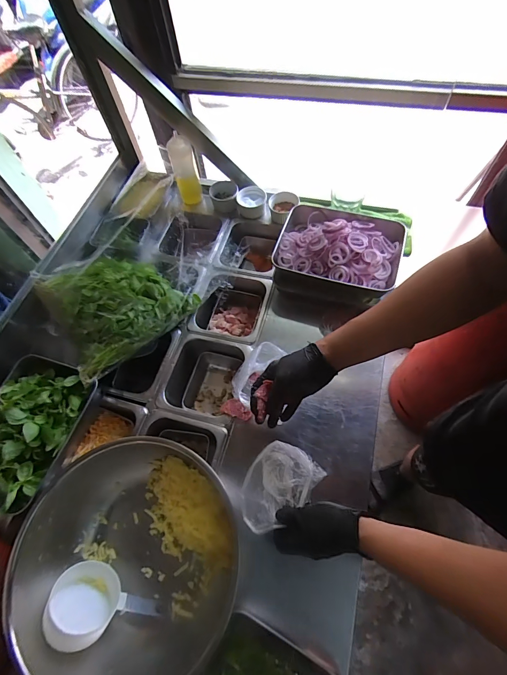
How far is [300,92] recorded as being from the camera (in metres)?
0.729

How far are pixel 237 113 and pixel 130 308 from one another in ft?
3.510

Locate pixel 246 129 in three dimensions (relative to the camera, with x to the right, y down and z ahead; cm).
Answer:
(-2.8, -88.7, 139.8)

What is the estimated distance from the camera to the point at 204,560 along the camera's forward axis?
0.511 m

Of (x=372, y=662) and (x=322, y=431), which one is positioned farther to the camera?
(x=372, y=662)

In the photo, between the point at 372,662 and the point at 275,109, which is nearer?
the point at 372,662

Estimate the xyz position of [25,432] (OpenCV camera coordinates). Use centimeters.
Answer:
(-40.3, 16.8, 58.1)

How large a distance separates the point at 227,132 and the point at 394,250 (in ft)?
3.567

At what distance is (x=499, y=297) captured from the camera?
397 millimetres

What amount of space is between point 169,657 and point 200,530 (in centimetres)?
15.0

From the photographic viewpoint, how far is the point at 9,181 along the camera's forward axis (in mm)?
1405

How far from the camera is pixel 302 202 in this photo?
856 mm

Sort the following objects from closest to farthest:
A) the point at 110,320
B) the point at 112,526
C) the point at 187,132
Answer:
the point at 112,526
the point at 110,320
the point at 187,132

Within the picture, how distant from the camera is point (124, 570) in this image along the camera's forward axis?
20.34 inches

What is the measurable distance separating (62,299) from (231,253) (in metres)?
0.379

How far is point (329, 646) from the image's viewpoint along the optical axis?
0.484m

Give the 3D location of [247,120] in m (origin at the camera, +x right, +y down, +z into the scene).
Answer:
(-0.025, -0.888, 1.343)

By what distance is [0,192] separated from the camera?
130.4 centimetres

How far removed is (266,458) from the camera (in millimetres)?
570

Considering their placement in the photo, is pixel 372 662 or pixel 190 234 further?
pixel 372 662

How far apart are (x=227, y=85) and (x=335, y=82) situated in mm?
240

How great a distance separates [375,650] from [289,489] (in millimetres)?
971

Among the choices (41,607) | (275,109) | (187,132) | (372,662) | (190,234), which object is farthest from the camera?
(275,109)
